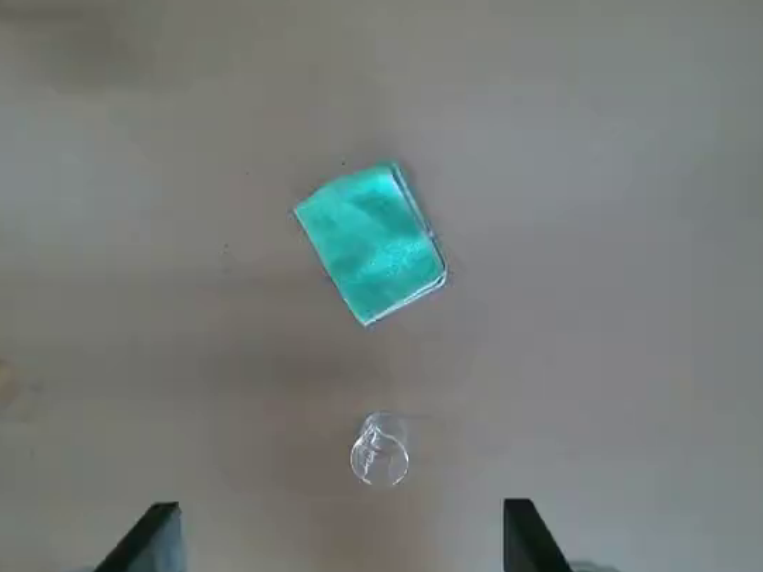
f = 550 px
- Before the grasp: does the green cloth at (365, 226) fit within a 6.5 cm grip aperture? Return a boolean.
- false
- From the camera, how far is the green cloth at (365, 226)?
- 56.6 cm
